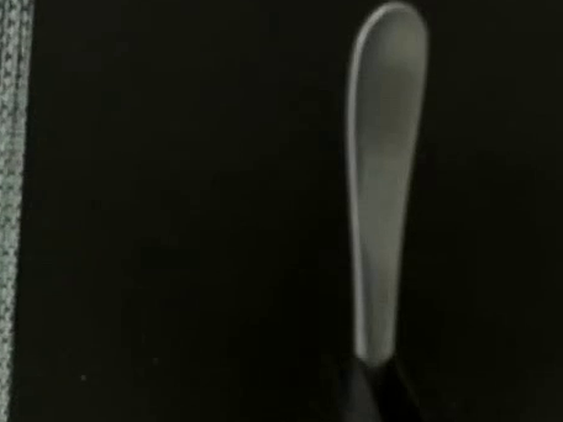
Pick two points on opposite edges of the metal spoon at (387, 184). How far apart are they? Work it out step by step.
Actual size ≈ 1.3 cm
Edge pixels: (347, 180), (410, 187)
Size in the image = √((410 − 347)² + (187 − 180)²) = 63 px
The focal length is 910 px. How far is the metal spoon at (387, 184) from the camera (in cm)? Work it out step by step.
Depth = focal length × actual size ÷ size in the image = 910 × 1.3 ÷ 63 = 18.8 cm
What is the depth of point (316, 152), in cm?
23.7
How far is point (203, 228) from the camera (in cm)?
24.0
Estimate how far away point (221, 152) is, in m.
0.24
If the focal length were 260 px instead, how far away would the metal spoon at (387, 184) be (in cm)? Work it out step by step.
Depth = focal length × actual size ÷ size in the image = 260 × 1.3 ÷ 63 = 5.4 cm
